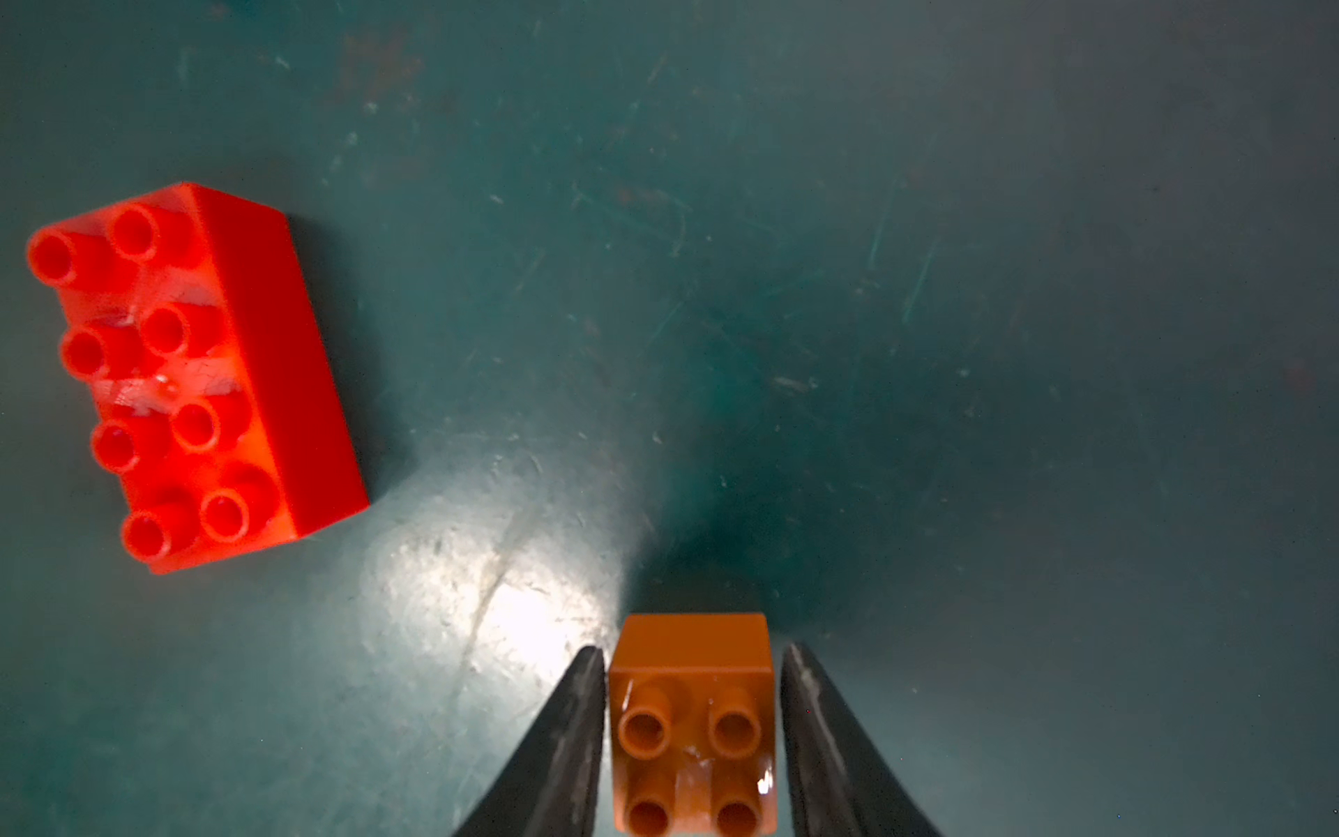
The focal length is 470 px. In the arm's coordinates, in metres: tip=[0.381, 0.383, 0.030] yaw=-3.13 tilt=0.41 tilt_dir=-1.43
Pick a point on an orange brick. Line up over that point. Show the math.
Orange brick: pixel (690, 669)
Spot straight below the gripper: (676, 680)
Offset right in the picture ~ 0.003 m
Offset up in the picture ~ 0.011 m
Picture right, in the arm's axes = (cos(yaw), sin(yaw)) = (cos(-3.13), sin(-3.13)) = (-1.000, -0.012)
Picture up, in the arm's axes = (-sin(yaw), cos(yaw)) = (0.012, -1.000)
Move = offset right * picture right + offset up * picture up = 0.003 * (-1.000, -0.012) + 0.011 * (0.012, -1.000) = (-0.003, -0.011) m
New position = tip + move = (0.381, 0.383) + (-0.003, -0.011) = (0.378, 0.372) m
Distance to move = sqrt((-0.003)**2 + (-0.011)**2) = 0.011 m
Lined up before the move (within 0.02 m)? 0.011 < 0.02, so yes
